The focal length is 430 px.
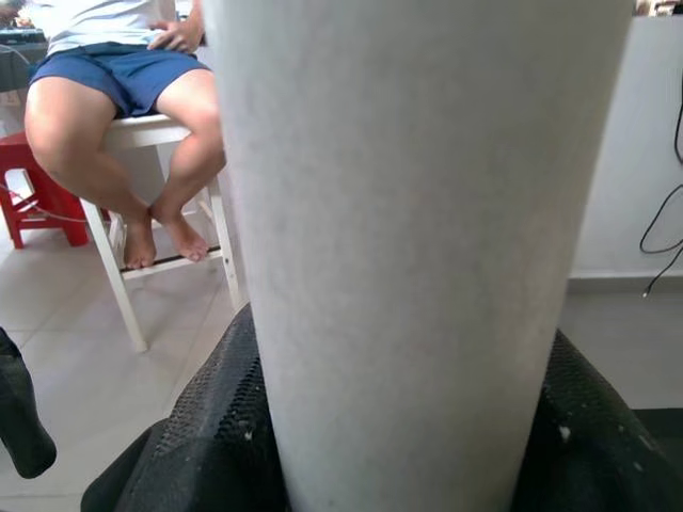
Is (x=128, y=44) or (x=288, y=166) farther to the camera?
(x=128, y=44)

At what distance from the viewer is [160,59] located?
1.014 metres

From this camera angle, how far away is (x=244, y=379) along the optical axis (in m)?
0.062

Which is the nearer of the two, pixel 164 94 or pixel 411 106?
pixel 411 106

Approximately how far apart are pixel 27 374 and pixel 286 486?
217 mm

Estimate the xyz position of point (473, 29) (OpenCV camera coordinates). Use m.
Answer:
(0.013, -0.022, 0.043)

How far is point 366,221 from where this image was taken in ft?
0.170

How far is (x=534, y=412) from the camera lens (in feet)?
0.200

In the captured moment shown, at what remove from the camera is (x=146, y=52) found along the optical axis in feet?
3.369

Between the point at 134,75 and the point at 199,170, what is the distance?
257 millimetres

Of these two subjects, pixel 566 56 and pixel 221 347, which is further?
pixel 221 347

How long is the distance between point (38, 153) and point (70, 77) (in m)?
0.182

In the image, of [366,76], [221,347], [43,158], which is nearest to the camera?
[366,76]

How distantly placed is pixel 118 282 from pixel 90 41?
0.599 meters

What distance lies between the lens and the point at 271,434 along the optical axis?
0.197 ft

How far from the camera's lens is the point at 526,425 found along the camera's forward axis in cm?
5.9

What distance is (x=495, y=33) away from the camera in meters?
0.043

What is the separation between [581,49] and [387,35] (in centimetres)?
2.1

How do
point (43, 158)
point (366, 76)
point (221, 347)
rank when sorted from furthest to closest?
point (43, 158)
point (221, 347)
point (366, 76)

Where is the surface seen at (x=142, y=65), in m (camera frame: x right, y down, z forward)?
(-0.471, -0.435, 1.006)

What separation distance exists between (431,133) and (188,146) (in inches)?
42.19

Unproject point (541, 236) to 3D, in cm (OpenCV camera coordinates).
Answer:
(2.5, -0.2, 5.5)

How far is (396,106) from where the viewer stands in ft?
0.150
